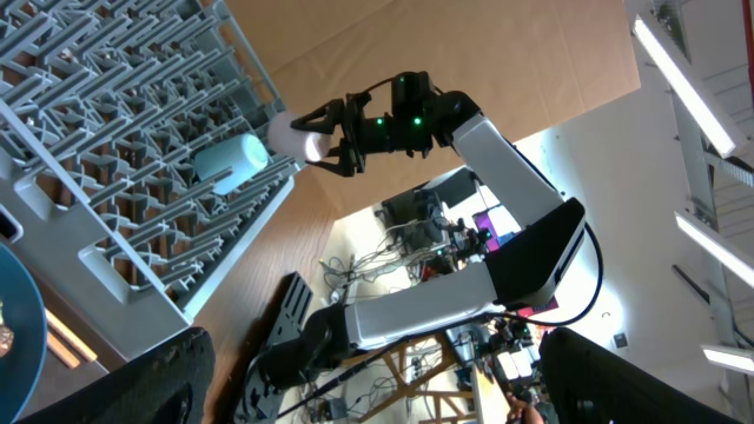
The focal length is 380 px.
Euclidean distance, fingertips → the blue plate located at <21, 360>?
13.2 inches

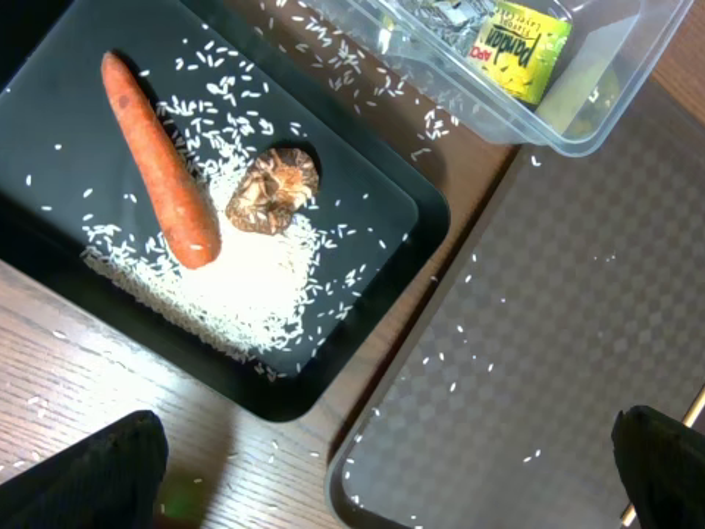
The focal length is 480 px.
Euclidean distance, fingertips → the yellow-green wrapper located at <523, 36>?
12.2 inches

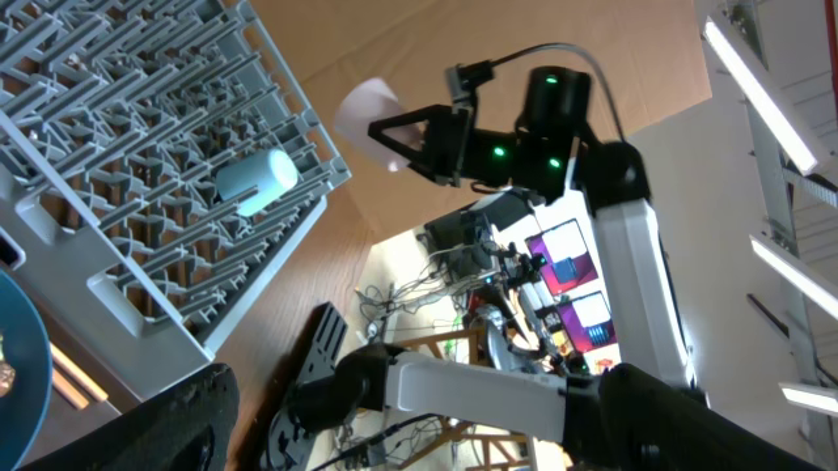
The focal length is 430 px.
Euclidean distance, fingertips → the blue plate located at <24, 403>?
13.1 inches

